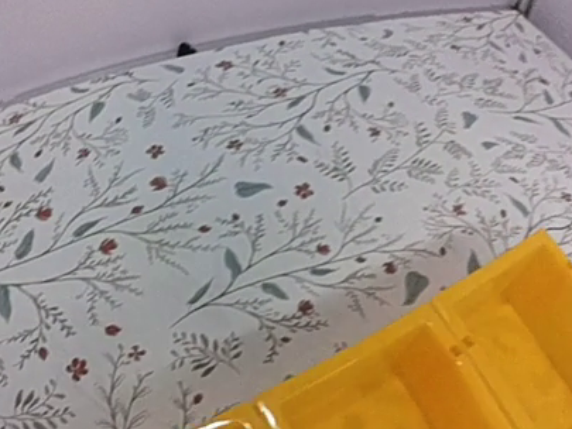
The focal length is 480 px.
For this image, determine the depth of the spot at column 352, row 119. In cm, please. Answer in a sentence. Answer: The spot at column 352, row 119 appears at a camera distance of 47.8cm.
For this image, is the spot at column 431, row 225 less than 21cm away from the camera? Reply YES or NO. Answer: NO
What's the distance to the spot at column 348, row 332 from the camera position in cm? Answer in a sentence. Answer: The spot at column 348, row 332 sits 34.4cm from the camera.
Could you work out the distance between the spot at column 348, row 332 and the spot at column 550, row 377 in cm? Answer in a sentence. Answer: The distance separating the spot at column 348, row 332 and the spot at column 550, row 377 is roughly 17.1cm.
So is the spot at column 550, row 377 further from the camera than 20cm, would you say? Reply YES or NO. Answer: YES
